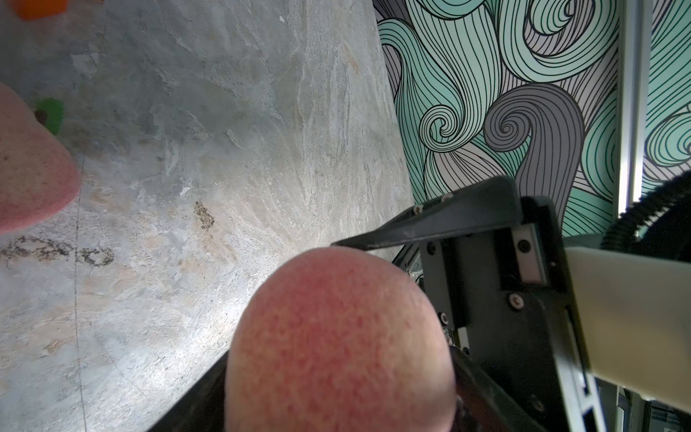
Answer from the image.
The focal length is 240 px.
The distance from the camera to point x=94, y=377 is 190 millimetres.
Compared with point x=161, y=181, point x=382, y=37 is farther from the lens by 387 millimetres.
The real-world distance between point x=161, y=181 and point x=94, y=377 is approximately 157 millimetres.
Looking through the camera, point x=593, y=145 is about 498 millimetres away.
